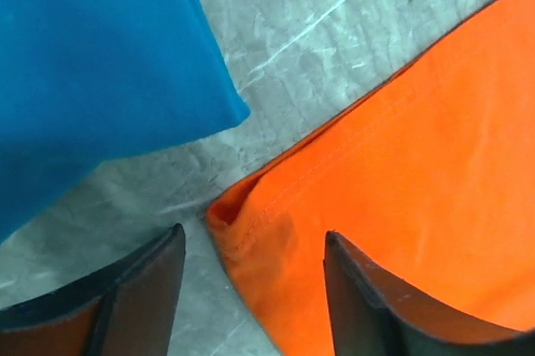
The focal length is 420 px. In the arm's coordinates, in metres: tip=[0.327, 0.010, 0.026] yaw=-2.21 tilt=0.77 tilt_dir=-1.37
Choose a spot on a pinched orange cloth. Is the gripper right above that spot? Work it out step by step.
Pinched orange cloth: pixel (468, 174)
Spot straight below the gripper: (244, 232)
Error right in the picture ~ 0.139 m
Error up in the picture ~ -0.001 m
Picture right, in the arm's axes = (cos(yaw), sin(yaw)) = (cos(-2.21), sin(-2.21)) = (-0.597, -0.803)
Picture up, in the arm's axes = (-sin(yaw), cos(yaw)) = (0.803, -0.597)
Move = error right * picture right + error up * picture up = 0.139 * (-0.597, -0.803) + (-0.001) * (0.803, -0.597) = (-0.084, -0.111) m
New position = tip + move = (0.327, 0.010) + (-0.084, -0.111) = (0.243, -0.101) m
Length of the move = sqrt((-0.084)**2 + (-0.111)**2) = 0.139 m
Lined up (within 0.02 m)? 0.139 >= 0.02, so no
